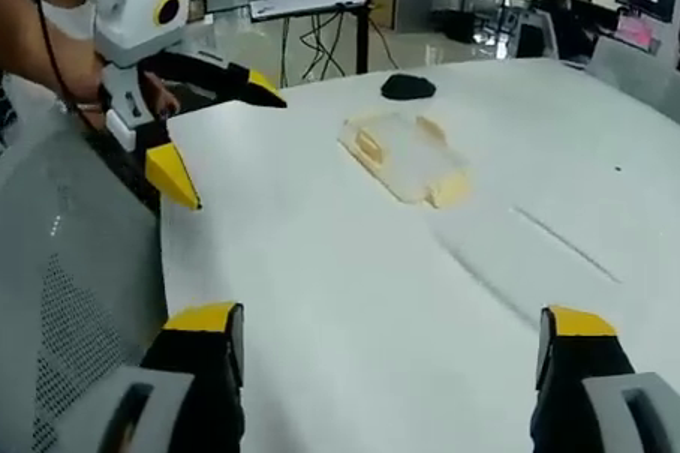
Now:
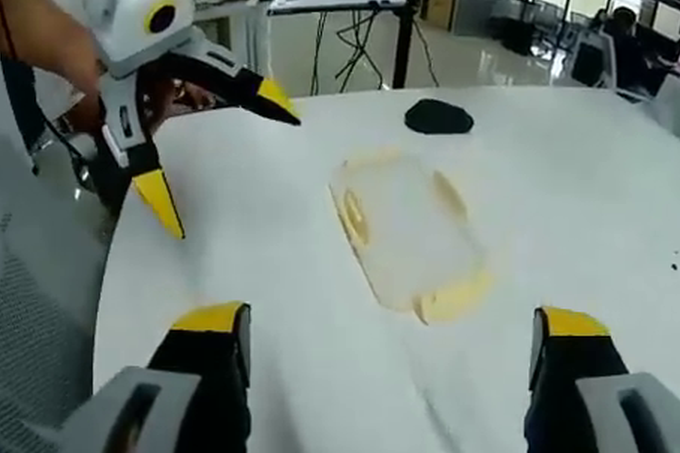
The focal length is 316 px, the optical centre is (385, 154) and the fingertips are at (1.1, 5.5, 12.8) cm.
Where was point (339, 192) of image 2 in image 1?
[349, 139]
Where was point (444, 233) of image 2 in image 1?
[432, 156]
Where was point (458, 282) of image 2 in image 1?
[452, 181]
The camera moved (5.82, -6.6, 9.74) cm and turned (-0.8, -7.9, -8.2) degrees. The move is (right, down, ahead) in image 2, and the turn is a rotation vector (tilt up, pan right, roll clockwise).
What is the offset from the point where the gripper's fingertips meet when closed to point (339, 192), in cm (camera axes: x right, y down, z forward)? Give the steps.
Same point in image 1: (349, 139)
Lens distortion: small
With the camera's turn undone = (349, 139) rotated by (0.8, 7.9, 8.2) degrees = (395, 133)
Parallax in y = 133 - 192 = -59 px
Pixels from centre = 133 - 154 = -21 px
Depth = (focal length · move down - pixels from centre · move ahead) / parallax = (316 · (-6.6) - (-21) · 9.74) / (-59) = (-2085.6 - (-204.54)) / (-59) = -1881.06 / (-59) = 31.9 cm
Right of the camera ≈ -4.8 cm
Down from the camera ≈ 3.9 cm
From the fingertips = (right, down, depth) - fingertips = (-4.8, 3.9, 31.9) - (1.1, 5.5, 12.8) = (-5.9, -1.6, 19.1) cm
Between the fingers? no
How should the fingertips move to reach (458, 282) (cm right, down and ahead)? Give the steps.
Same point in image 1: (452, 181)
Lens distortion: too large to triangulate
Depth by eye ≈ 24.3 cm
Right of the camera ≈ 6.0 cm
Down from the camera ≈ 10.6 cm
From the fingertips = (right, down, depth) - fingertips = (6.0, 10.6, 24.3) - (1.1, 5.5, 12.8) = (4.9, 5.1, 11.5) cm
Between the fingers? no
